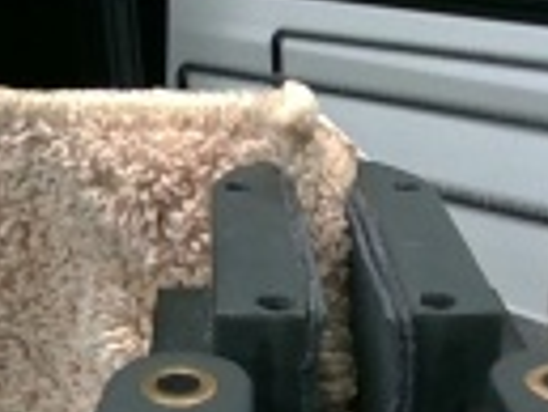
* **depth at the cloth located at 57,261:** 142 millimetres.
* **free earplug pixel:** Not in frame.
